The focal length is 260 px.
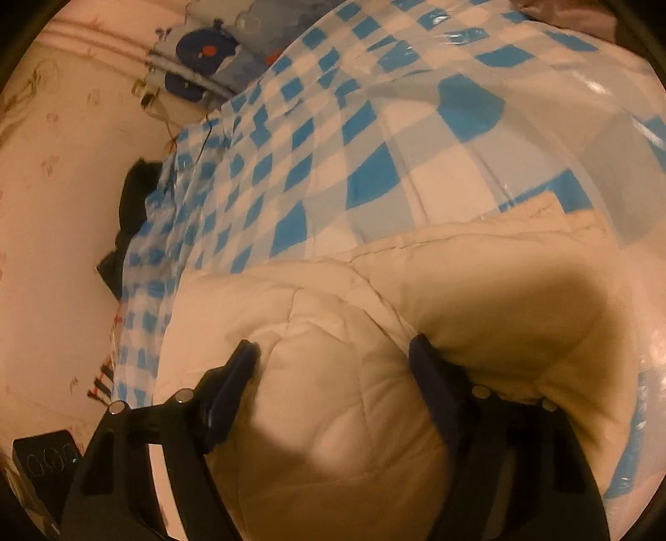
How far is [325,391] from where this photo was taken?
3.94 inches

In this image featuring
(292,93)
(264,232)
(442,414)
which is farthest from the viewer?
(292,93)

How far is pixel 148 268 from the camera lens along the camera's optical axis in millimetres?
611

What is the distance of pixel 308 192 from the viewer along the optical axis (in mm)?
286

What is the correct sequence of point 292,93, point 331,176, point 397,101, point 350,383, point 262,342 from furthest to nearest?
point 292,93, point 331,176, point 397,101, point 262,342, point 350,383

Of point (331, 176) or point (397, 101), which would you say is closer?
point (397, 101)

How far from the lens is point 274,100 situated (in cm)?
49.2

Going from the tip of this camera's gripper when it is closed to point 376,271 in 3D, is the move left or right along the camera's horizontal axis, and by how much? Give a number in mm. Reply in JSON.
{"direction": "right", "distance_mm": 23}

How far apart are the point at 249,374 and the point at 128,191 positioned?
90.4cm

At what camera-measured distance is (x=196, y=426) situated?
0.065m

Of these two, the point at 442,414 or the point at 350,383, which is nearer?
the point at 442,414

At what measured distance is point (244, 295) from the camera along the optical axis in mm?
149

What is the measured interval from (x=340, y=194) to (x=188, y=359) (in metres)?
0.193

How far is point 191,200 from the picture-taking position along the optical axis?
2.078 feet

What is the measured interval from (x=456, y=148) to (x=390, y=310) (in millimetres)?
124

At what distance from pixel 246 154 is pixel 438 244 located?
1.838 ft

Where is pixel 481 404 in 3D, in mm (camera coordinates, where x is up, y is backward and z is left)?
(-40, -64, -47)

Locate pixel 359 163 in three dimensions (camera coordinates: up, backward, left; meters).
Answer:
(0.113, -0.231, -0.026)

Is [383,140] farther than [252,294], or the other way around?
[383,140]

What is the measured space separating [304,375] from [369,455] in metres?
0.044

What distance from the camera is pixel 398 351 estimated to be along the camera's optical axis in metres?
0.113

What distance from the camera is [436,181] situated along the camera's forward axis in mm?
154

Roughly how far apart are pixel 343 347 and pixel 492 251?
0.080 m

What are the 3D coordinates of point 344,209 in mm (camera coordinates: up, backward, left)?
(62, -224, -10)

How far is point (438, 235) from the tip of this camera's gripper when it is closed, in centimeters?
8.3

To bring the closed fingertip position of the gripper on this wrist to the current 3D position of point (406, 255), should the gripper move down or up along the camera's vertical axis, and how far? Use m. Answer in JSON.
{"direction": "up", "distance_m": 0.049}

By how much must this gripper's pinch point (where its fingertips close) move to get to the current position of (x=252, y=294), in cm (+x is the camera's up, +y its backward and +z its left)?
(2.7, -1.8, 4.9)
